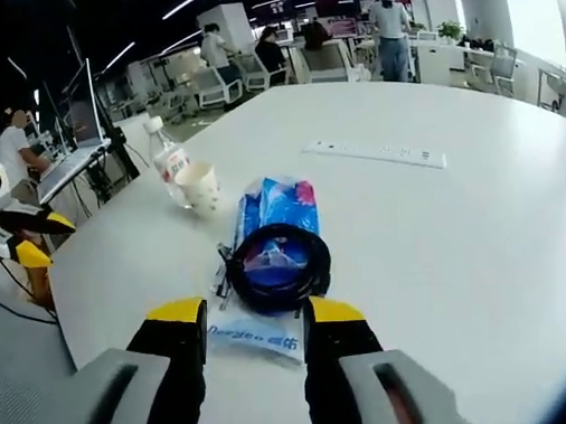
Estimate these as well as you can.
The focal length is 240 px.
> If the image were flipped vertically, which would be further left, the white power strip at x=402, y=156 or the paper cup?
The paper cup
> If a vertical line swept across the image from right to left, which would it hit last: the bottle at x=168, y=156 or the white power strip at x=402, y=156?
The bottle
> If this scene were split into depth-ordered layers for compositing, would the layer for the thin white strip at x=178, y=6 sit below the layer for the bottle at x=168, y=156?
Yes
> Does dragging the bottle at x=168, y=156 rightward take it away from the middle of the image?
No
